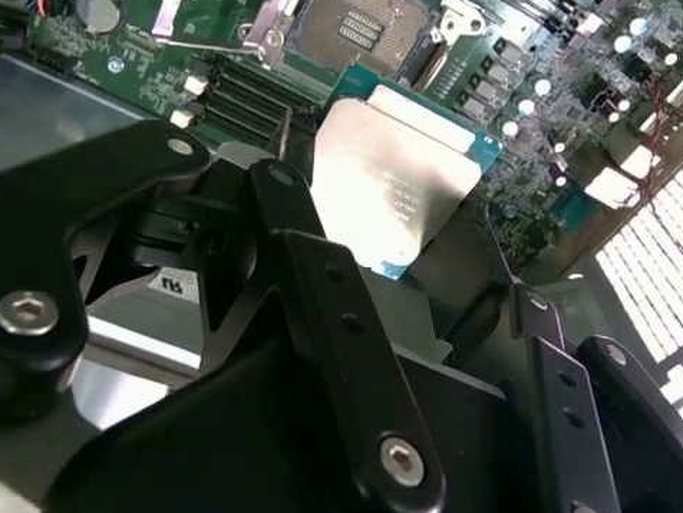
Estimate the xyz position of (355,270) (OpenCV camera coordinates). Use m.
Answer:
(0.002, 0.002, 0.091)

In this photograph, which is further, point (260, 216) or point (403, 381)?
point (260, 216)

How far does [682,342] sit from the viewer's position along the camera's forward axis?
23.8 cm

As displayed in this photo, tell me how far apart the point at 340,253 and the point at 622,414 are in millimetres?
61

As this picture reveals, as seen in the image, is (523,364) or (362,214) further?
(362,214)

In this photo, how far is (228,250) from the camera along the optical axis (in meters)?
0.109

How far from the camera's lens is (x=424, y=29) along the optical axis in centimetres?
26.3

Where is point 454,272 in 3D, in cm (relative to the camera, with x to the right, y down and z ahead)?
(2.8, 0.4, 14.2)

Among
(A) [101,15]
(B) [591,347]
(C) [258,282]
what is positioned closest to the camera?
(C) [258,282]

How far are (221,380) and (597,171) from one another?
0.870ft

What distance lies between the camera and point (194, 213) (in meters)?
0.103

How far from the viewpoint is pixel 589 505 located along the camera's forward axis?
0.237ft

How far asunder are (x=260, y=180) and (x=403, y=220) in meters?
0.057

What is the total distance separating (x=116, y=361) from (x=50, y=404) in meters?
0.133

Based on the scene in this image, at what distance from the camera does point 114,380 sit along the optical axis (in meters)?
0.315

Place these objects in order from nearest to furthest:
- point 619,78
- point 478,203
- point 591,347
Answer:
point 591,347 → point 478,203 → point 619,78

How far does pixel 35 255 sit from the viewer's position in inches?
2.72

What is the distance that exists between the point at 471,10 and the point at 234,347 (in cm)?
22.3

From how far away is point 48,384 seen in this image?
61 mm

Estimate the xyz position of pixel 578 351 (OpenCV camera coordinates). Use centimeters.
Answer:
(4.9, 1.9, 11.8)

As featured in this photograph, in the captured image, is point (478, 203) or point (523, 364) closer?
point (523, 364)

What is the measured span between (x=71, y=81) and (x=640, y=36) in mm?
282

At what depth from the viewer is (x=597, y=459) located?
0.265ft
